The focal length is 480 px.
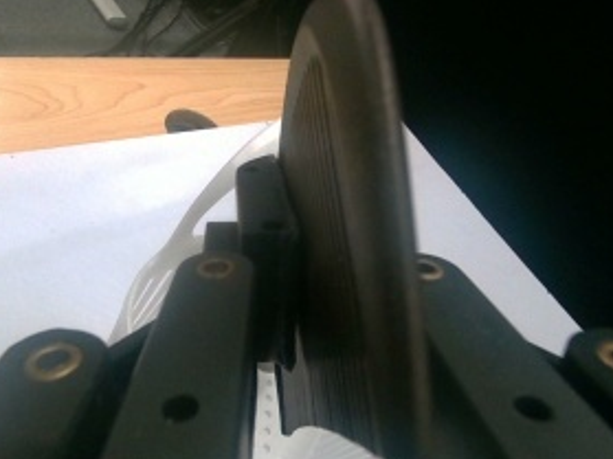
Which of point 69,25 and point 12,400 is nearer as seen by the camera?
point 12,400

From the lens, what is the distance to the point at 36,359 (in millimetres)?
59

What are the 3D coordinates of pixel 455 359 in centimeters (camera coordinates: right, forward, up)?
(1.9, 6.3, -1.7)

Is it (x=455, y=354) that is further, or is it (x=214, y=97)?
(x=214, y=97)

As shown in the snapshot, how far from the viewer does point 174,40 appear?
5.014 ft

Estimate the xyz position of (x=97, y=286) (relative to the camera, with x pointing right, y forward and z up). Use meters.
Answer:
(-0.102, 0.224, -0.028)

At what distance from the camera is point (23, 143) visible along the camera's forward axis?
10.60 inches

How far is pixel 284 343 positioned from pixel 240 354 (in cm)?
3.5

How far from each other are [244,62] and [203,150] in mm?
183

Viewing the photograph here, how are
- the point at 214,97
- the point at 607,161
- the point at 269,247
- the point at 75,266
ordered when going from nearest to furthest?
the point at 269,247 < the point at 75,266 < the point at 214,97 < the point at 607,161

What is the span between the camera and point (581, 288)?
0.78 m

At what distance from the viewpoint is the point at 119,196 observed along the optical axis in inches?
10.38

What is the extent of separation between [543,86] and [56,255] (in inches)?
29.77

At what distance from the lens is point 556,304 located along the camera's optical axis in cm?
47.2

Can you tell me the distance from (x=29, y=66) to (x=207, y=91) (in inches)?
5.64

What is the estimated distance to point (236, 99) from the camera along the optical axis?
1.395ft

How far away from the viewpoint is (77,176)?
0.26 meters

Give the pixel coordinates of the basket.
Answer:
[163,262]
